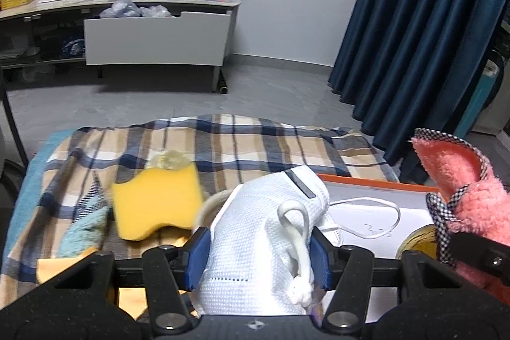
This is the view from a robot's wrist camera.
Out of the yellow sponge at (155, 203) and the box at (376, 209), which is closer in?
the yellow sponge
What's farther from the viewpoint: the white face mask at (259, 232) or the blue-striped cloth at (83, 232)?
the blue-striped cloth
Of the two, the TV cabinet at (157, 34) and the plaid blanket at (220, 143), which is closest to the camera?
the plaid blanket
